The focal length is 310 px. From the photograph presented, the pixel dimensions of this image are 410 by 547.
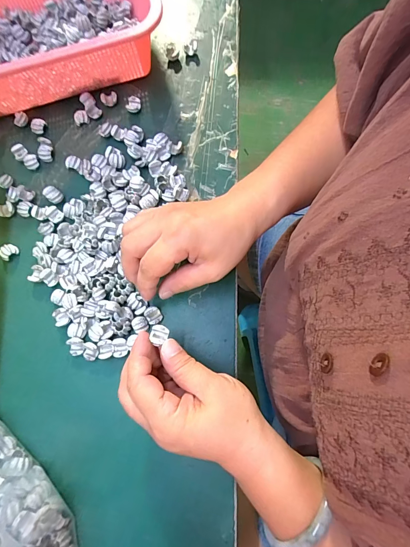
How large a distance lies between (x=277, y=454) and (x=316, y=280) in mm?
123

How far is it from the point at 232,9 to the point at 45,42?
230mm

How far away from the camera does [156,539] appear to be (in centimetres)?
25.2

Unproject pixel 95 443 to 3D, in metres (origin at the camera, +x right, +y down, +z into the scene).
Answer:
(-0.097, 0.152, 0.275)

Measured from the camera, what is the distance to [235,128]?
0.352 metres

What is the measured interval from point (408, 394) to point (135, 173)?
0.997ft

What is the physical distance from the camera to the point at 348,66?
26.2 cm

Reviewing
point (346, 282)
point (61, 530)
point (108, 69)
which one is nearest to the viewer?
point (346, 282)

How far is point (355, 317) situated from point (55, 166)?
0.341 meters

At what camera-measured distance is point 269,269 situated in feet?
1.440

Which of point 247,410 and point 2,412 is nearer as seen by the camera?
point 247,410

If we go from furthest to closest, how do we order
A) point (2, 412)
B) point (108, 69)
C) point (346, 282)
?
point (108, 69), point (2, 412), point (346, 282)

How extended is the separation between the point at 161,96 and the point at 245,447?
1.224 ft

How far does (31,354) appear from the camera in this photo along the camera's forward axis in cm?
30.3

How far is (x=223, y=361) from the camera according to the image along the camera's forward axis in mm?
285

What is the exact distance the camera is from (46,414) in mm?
286

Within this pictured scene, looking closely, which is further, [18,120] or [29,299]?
[18,120]

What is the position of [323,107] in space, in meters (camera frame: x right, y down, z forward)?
(0.111, -0.155, 0.292)

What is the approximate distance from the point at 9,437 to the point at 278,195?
317 mm

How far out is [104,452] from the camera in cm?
27.3

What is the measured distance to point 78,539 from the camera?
10.03 inches

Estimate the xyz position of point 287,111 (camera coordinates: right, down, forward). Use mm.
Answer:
(325, -637, 1236)

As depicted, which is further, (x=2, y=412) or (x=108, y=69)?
(x=108, y=69)
